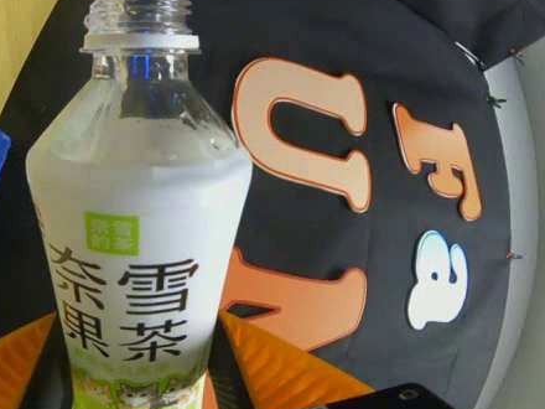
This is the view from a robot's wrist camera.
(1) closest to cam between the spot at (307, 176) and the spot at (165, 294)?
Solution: Pretty sure it's the spot at (165, 294).
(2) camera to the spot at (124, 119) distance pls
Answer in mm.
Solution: 74 millimetres.
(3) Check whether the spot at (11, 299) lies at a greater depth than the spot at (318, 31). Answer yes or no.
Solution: No.
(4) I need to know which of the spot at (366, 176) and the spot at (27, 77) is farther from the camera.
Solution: The spot at (366, 176) lies farther out.
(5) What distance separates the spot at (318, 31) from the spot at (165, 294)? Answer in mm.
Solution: I get 757 millimetres.
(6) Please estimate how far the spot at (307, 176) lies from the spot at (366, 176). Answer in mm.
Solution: Roughly 138 millimetres.
